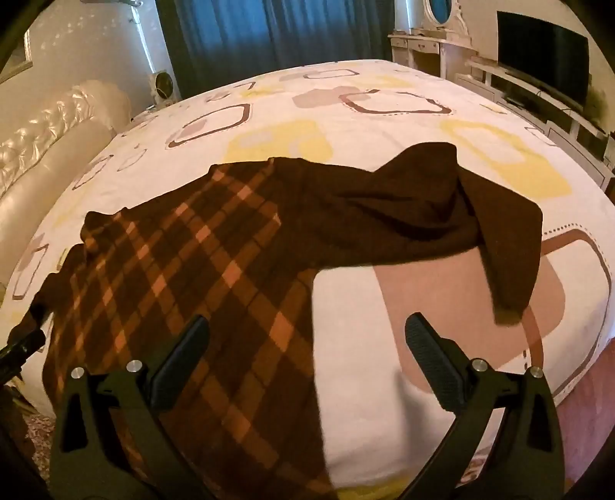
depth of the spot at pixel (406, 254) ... 18 cm.
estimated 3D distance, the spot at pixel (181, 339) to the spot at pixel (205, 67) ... 322 cm.
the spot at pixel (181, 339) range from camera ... 8 cm.
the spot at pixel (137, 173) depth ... 47 cm.
